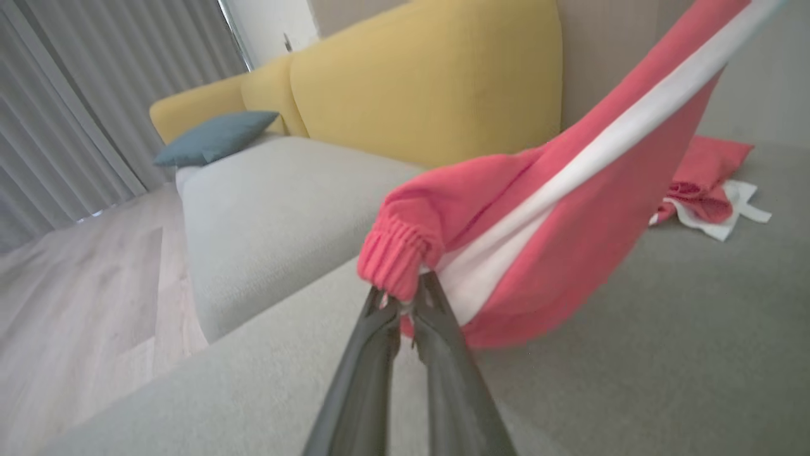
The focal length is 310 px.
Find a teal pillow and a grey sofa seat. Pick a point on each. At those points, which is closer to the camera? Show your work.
Teal pillow: at (220, 137), depth ≈ 139.4 cm
Grey sofa seat: at (282, 201), depth ≈ 68.9 cm
Comparison: 68.9 < 139.4
Closer to the camera: grey sofa seat
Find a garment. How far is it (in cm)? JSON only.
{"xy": [524, 222], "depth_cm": 11.0}
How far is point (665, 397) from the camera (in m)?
0.195
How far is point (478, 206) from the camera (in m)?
0.109
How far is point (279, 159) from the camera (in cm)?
105.7
